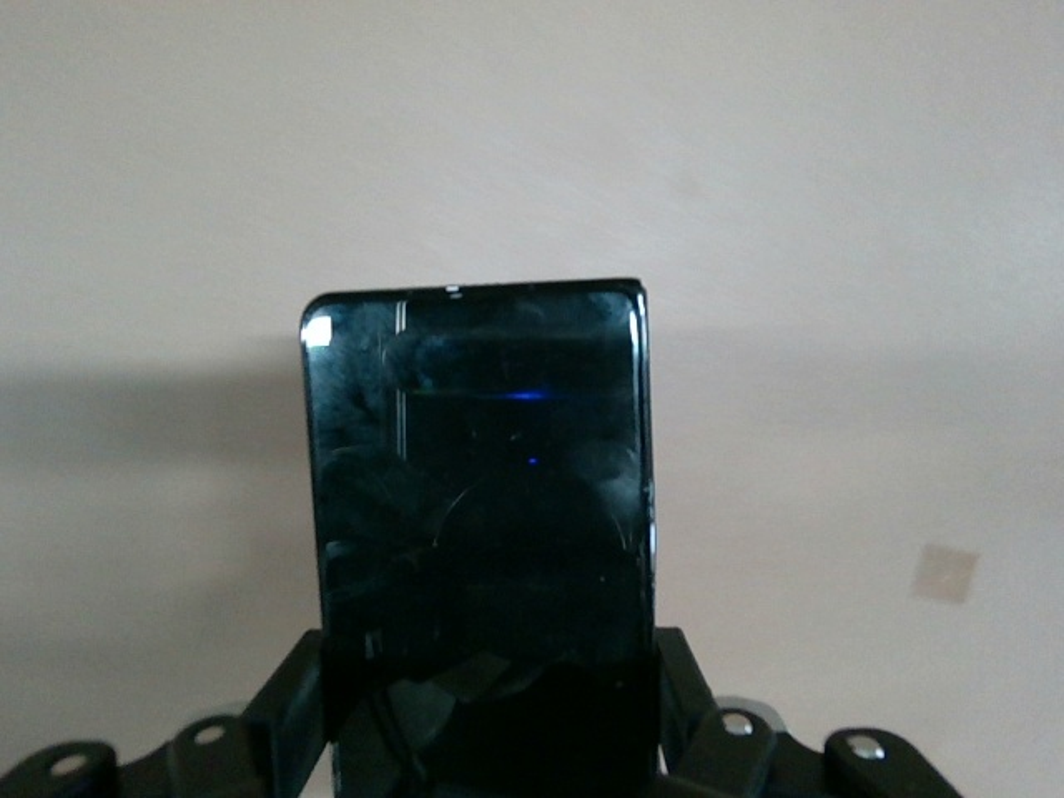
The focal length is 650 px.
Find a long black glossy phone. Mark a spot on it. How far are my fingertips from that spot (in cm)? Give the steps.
Where the fingertips would meet: pixel (496, 649), depth: about 16.4 cm
Long black glossy phone: pixel (477, 411), depth: about 13.4 cm
Ahead = object depth - fingertip depth = 13.4 - 16.4 = -3.0 cm
Right of the fingertips: about -0.2 cm
Down from the fingertips: about -6.1 cm
Distance = sqrt(ahead^2 + right^2 + down^2) = sqrt((-3.0)^2 + (-0.2)^2 + (-6.1)^2) = 6.8 cm
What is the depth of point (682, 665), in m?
0.132
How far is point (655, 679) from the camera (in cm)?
13.5
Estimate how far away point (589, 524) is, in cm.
13.5
